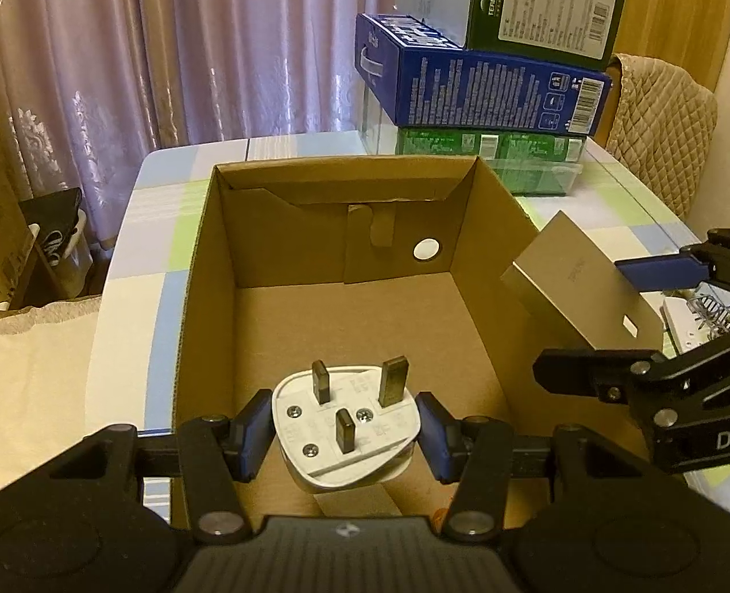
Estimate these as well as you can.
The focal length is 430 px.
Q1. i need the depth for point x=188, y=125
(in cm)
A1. around 128.1 cm

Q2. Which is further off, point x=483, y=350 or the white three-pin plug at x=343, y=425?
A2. point x=483, y=350

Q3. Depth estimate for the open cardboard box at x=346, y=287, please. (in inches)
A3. around 15.4 in

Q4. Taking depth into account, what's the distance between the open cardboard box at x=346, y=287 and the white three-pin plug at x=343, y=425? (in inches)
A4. around 10.7 in

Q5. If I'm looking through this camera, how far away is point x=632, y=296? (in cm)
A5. around 19.3 cm

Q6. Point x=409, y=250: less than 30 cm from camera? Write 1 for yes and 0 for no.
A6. 0

